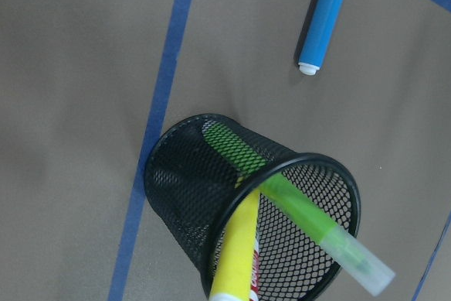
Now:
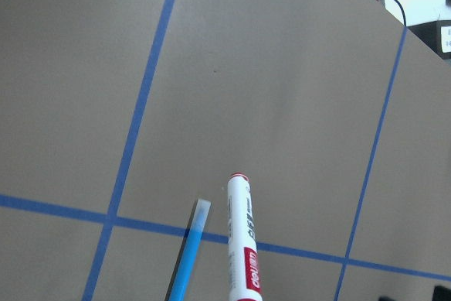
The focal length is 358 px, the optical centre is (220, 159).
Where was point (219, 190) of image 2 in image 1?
out of view
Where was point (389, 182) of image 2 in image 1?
out of view
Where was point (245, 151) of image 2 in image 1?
out of view
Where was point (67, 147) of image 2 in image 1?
out of view
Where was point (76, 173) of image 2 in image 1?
out of view
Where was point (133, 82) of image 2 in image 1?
out of view
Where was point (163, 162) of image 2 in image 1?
out of view
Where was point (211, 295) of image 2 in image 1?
[360, 62]
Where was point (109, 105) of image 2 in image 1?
out of view
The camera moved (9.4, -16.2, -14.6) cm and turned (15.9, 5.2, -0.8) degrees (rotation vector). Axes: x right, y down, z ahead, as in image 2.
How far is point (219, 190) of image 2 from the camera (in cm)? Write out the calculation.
In image 1: out of view, so can't triangulate
Depth ~ 43.5 cm
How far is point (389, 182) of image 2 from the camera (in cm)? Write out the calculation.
In image 1: out of view, so can't triangulate
Depth ~ 62.4 cm
